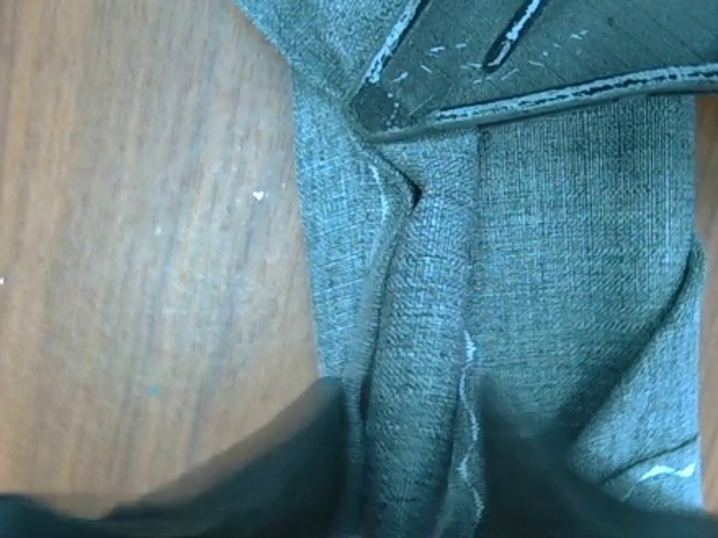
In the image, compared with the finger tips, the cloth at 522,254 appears higher.
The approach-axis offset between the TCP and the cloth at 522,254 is 41 millimetres.
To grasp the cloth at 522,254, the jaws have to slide right.
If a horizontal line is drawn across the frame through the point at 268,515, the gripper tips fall above it.
